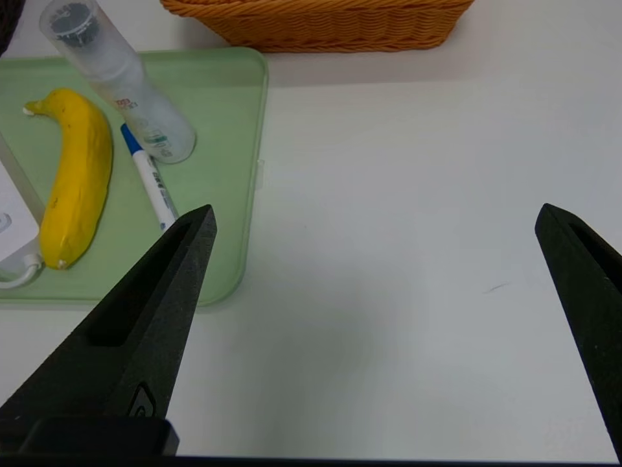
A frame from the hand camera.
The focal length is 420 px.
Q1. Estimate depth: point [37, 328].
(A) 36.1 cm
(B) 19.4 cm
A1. (A) 36.1 cm

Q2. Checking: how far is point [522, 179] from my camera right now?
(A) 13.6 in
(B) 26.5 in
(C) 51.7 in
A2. (A) 13.6 in

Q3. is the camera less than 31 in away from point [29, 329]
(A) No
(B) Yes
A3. (B) Yes

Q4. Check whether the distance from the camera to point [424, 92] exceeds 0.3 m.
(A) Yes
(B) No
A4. (A) Yes

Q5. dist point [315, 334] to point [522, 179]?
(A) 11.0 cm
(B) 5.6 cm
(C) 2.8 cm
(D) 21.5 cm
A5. (D) 21.5 cm

